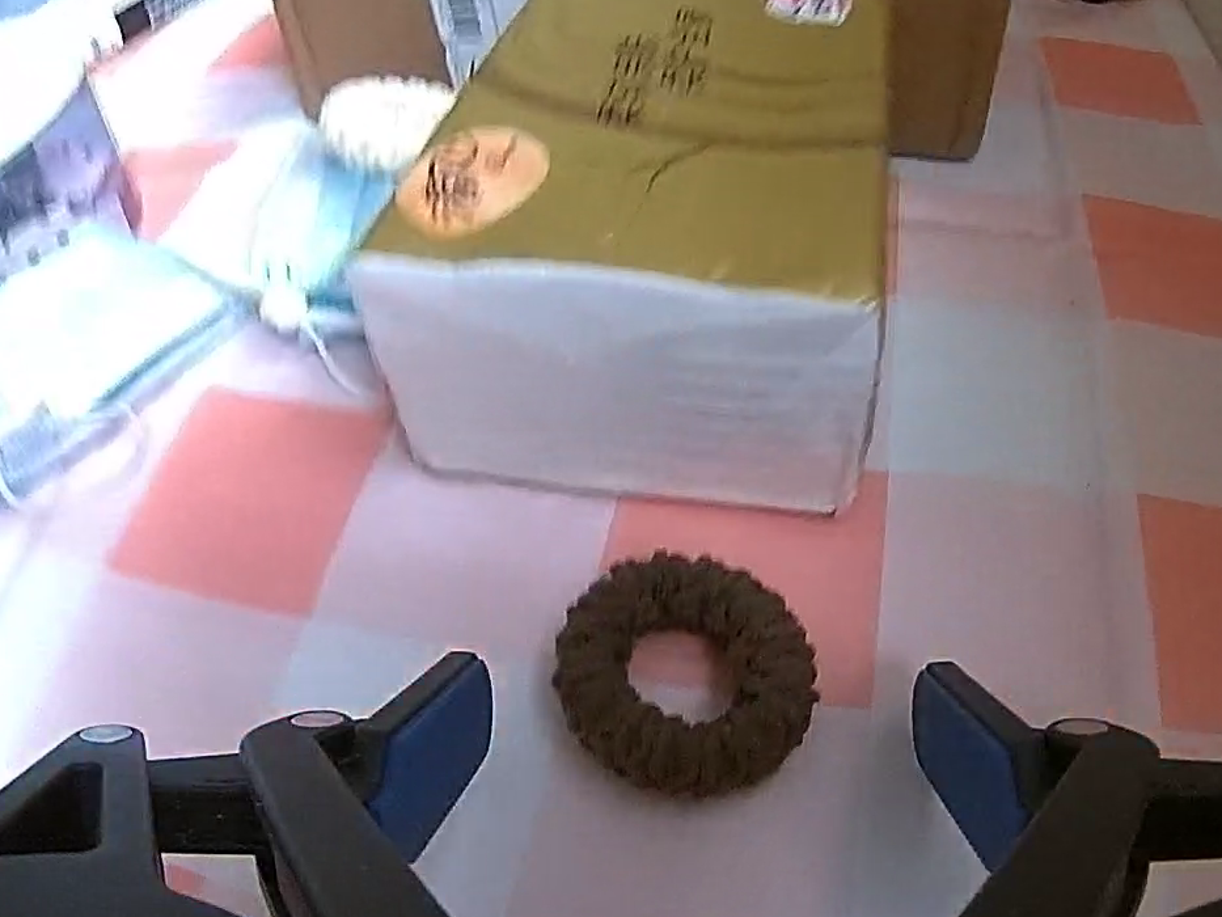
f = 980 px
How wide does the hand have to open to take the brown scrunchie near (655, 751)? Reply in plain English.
Maybe 0.045 metres.
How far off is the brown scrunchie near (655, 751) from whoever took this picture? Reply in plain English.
The depth is 0.153 metres.
